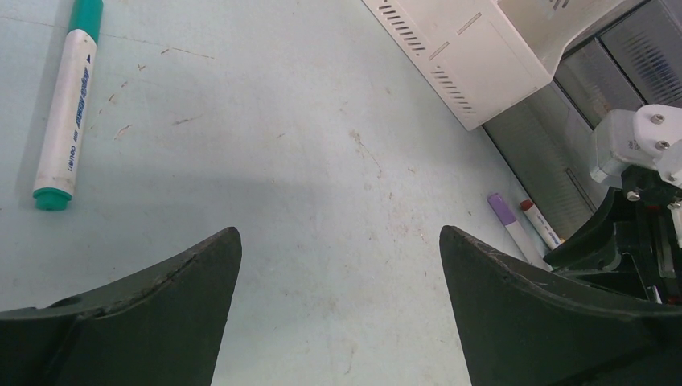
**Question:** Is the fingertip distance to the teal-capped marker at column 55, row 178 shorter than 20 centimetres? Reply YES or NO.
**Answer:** YES.

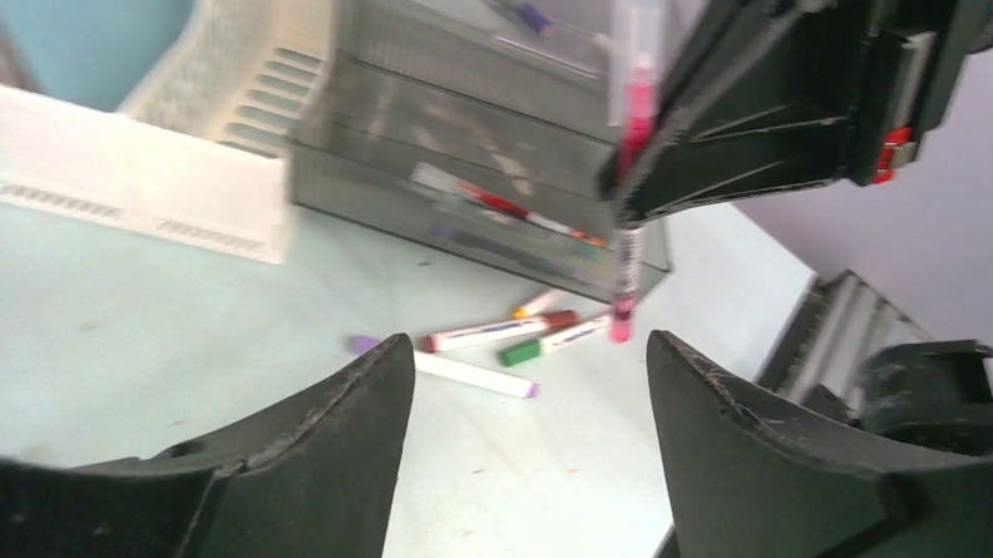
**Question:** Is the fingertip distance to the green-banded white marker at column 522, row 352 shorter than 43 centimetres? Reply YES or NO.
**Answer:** YES.

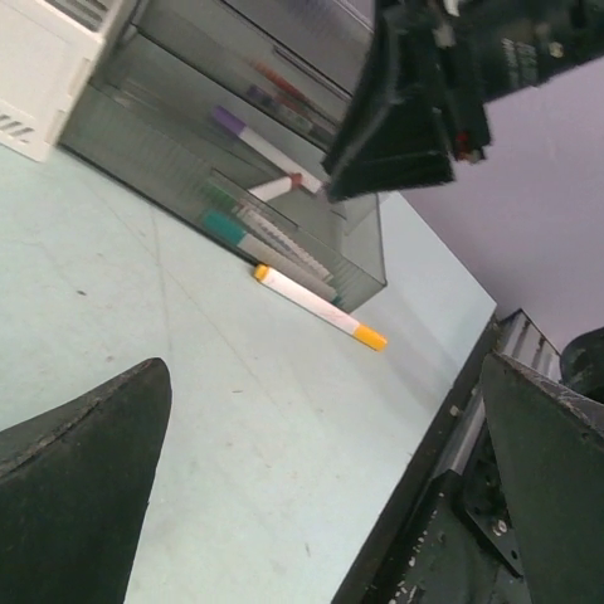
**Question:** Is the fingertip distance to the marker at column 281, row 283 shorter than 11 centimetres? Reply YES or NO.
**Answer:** NO.

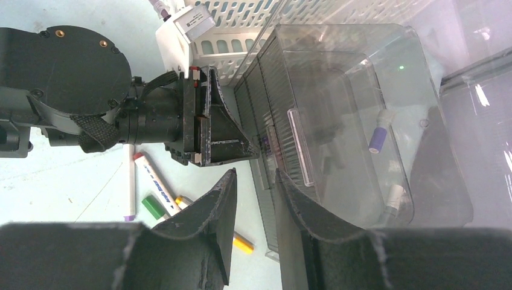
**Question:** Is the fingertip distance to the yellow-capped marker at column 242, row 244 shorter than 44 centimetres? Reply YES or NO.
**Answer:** YES.

